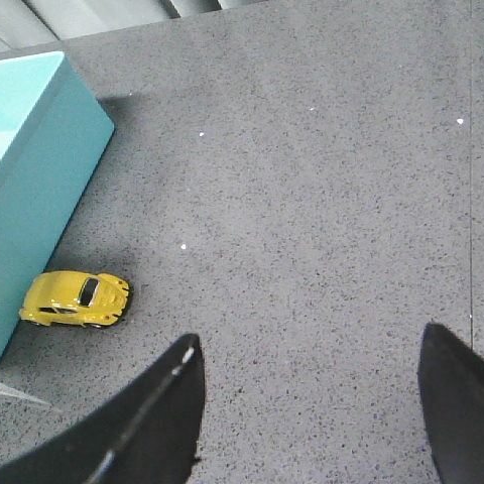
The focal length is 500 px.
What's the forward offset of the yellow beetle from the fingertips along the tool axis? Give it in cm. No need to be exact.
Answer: 28
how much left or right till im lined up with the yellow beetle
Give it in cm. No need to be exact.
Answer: left: 20
